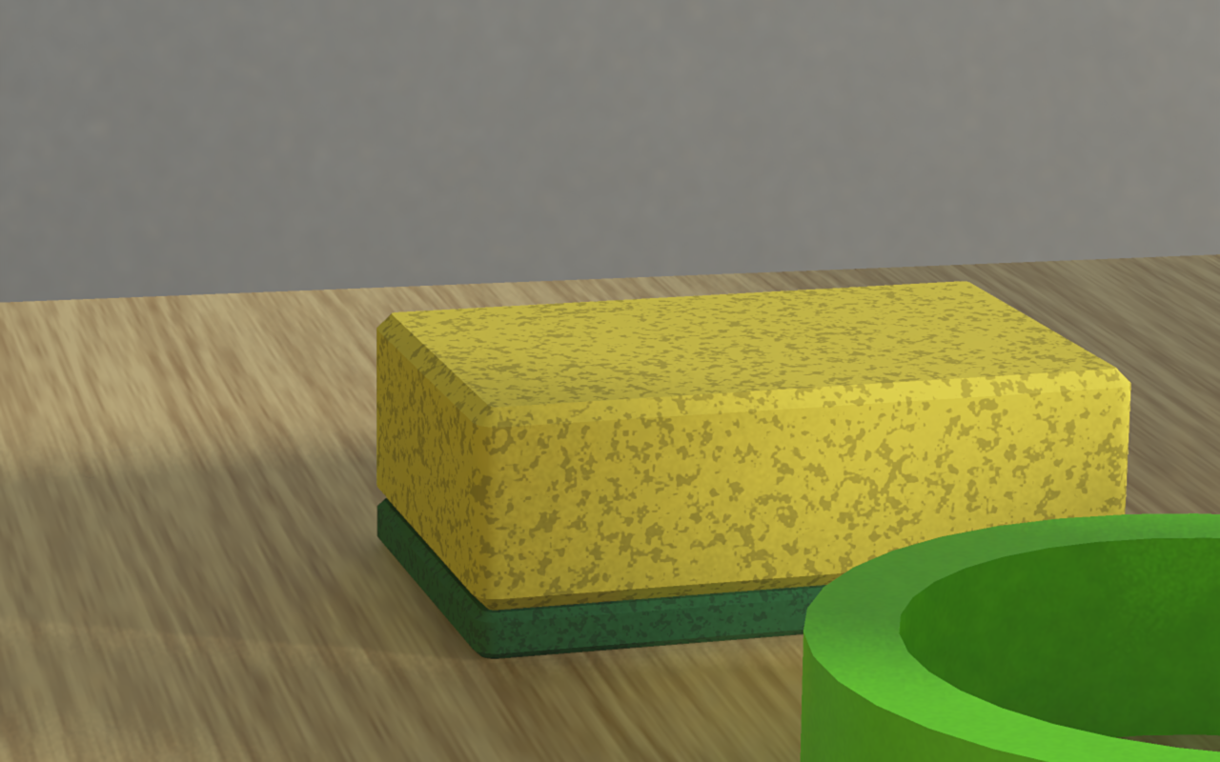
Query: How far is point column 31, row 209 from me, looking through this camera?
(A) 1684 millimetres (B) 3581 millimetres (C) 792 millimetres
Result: (B)
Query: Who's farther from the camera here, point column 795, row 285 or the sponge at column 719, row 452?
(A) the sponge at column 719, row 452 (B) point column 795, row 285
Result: (B)
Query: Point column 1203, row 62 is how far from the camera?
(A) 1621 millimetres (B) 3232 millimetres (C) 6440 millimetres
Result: (B)
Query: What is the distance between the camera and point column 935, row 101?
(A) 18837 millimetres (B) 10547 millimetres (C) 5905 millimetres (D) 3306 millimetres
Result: (D)
